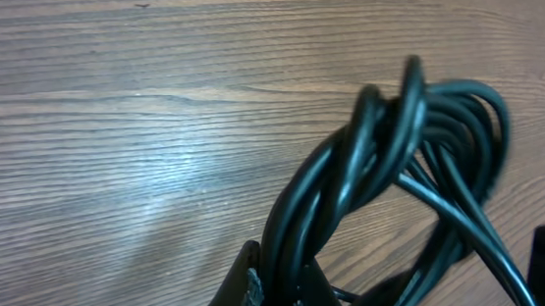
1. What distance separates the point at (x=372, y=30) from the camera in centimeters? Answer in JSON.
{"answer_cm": 38.0}
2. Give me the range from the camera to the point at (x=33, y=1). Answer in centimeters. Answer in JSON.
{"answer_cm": 22.5}
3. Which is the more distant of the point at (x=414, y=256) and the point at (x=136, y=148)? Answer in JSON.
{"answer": "point at (x=414, y=256)"}
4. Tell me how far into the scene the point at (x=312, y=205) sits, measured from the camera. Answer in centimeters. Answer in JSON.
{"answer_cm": 8.2}
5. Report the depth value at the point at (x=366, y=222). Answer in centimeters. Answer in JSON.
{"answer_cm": 30.8}
